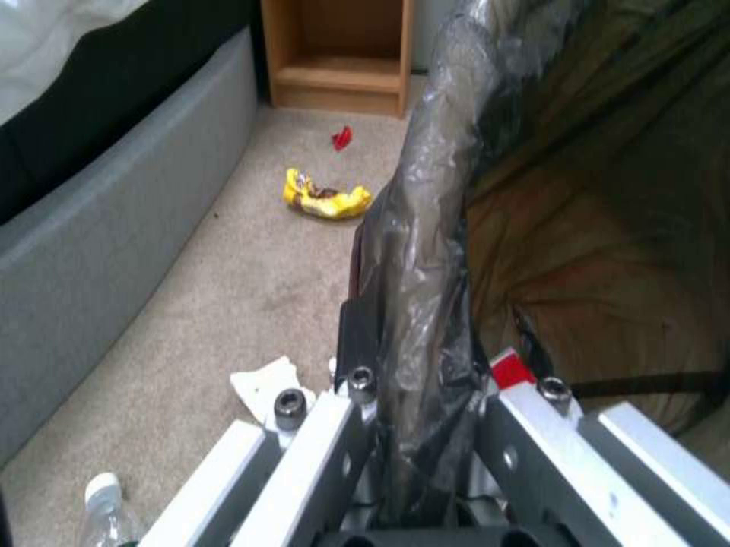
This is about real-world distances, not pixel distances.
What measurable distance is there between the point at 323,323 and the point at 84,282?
1.049 feet

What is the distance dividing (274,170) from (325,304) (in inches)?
14.48

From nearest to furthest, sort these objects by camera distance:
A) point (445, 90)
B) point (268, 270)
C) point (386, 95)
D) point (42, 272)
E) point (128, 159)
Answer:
point (445, 90) → point (42, 272) → point (128, 159) → point (268, 270) → point (386, 95)

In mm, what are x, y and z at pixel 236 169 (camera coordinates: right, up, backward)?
(-292, 191, -855)

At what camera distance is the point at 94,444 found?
450 mm

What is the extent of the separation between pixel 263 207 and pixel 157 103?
0.232 m

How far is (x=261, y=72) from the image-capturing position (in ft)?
3.481

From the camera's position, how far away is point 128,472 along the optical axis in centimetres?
43.2

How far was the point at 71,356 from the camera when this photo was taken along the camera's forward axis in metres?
0.473

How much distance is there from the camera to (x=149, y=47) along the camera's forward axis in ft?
1.907

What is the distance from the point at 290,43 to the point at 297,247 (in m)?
0.646

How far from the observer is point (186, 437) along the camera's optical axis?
460mm

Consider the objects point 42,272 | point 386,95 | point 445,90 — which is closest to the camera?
point 445,90

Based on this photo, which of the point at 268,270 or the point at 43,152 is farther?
the point at 268,270

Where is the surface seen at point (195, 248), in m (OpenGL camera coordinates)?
(-0.308, 0.043, -0.683)

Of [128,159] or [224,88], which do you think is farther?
[224,88]

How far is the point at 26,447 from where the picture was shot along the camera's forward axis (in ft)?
1.453

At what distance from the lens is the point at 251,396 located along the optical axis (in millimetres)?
471

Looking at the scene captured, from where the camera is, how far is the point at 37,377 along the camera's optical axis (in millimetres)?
432

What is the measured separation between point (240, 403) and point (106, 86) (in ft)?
1.248

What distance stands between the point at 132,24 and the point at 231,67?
0.893 feet

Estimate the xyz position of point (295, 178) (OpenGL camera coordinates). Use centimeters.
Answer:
(-13.5, 15.3, -74.3)

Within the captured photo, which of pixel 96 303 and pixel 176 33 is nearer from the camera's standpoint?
pixel 96 303
